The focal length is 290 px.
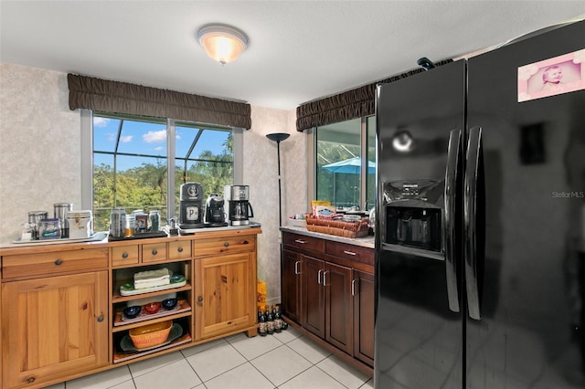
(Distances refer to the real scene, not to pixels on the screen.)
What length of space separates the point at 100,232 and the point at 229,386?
168 centimetres

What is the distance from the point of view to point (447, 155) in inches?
43.3

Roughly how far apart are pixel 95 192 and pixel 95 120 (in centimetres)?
63

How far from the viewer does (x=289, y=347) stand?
2562mm

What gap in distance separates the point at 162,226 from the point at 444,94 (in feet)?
8.55

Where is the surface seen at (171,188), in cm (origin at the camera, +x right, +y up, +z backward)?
(-121, 6, -293)

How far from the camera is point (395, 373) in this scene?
4.27 ft

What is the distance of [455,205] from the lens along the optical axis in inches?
41.2

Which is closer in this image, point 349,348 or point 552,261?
point 552,261

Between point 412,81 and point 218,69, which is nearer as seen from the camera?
point 412,81

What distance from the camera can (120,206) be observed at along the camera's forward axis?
271cm

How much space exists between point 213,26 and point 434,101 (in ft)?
4.29

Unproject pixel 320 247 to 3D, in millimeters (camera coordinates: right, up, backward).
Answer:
(236, -445, -2484)

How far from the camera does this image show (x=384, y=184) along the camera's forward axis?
133 centimetres

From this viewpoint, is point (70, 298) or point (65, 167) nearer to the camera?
point (70, 298)

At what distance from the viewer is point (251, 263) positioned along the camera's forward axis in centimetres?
271

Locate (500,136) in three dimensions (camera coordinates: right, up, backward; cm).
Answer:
(69, 19, -97)

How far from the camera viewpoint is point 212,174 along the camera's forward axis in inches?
125

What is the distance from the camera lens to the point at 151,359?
7.82ft

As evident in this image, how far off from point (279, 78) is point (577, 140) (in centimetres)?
214

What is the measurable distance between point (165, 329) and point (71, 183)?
1.43 meters

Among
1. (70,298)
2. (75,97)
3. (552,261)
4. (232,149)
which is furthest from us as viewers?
(232,149)

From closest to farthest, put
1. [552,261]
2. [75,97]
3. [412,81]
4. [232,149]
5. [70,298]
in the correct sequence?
1. [552,261]
2. [412,81]
3. [70,298]
4. [75,97]
5. [232,149]
